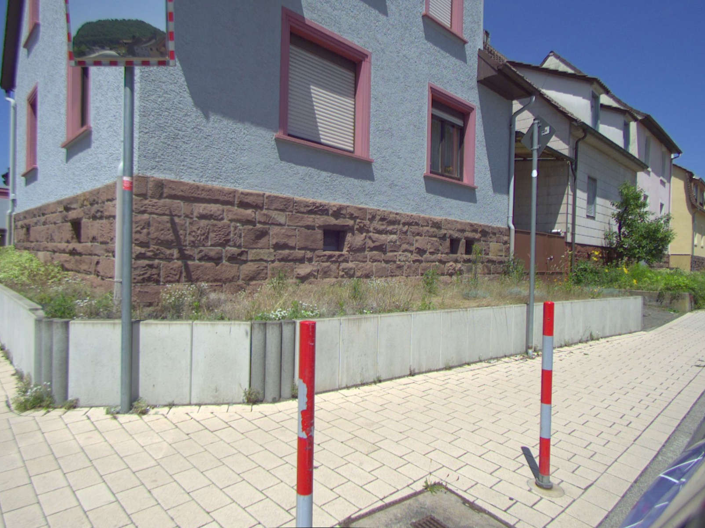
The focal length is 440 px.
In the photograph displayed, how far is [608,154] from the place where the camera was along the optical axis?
16706mm

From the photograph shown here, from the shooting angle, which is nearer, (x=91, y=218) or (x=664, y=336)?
(x=91, y=218)

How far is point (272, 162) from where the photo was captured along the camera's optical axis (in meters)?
5.83

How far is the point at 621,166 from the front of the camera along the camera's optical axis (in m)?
18.0

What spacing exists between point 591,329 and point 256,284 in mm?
5610

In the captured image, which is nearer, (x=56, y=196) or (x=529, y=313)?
(x=529, y=313)

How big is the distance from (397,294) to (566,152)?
32.5 feet

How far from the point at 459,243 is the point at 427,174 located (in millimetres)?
1781

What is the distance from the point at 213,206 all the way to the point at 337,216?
2118 mm

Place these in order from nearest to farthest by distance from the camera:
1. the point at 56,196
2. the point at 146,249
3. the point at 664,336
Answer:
the point at 146,249, the point at 56,196, the point at 664,336

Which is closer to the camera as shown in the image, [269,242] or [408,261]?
[269,242]

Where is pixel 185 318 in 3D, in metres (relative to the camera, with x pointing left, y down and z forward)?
(1.57, 0.49, 4.01)

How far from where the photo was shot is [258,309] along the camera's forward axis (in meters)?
4.40

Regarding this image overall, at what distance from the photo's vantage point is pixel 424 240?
8.36 meters

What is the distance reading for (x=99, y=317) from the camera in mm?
4001

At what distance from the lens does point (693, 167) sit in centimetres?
3220

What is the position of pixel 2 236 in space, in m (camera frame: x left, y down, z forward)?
(8.87, -0.66, 10.47)

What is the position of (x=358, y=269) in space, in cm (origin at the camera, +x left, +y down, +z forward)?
(-9, 10, 707)

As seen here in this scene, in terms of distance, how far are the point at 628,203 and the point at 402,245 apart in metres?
12.4

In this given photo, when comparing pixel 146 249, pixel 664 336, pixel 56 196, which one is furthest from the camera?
pixel 664 336

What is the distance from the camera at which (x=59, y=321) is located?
347 cm

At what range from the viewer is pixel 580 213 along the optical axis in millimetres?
14700

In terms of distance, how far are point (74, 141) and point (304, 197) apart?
364 cm
